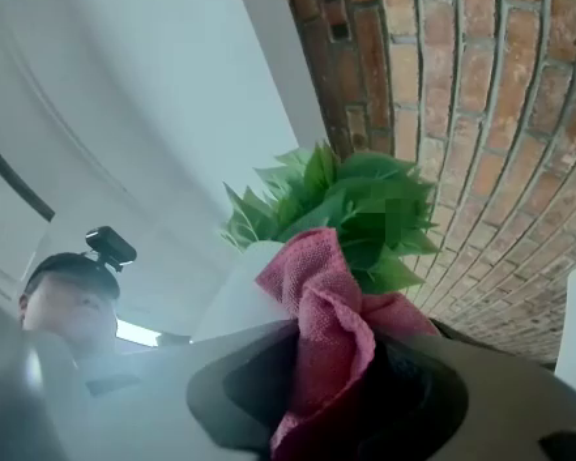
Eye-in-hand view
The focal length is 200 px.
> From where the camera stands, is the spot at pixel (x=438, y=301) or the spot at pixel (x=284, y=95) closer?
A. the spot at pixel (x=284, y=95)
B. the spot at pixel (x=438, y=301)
A. the spot at pixel (x=284, y=95)
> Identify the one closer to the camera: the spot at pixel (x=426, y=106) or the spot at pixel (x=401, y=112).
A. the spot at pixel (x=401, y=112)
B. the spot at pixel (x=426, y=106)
B. the spot at pixel (x=426, y=106)
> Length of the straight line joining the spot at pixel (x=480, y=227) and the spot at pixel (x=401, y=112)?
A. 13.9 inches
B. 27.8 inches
A. 13.9 inches
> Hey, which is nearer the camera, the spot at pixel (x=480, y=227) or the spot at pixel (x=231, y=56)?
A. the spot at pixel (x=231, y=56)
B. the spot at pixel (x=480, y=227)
A. the spot at pixel (x=231, y=56)
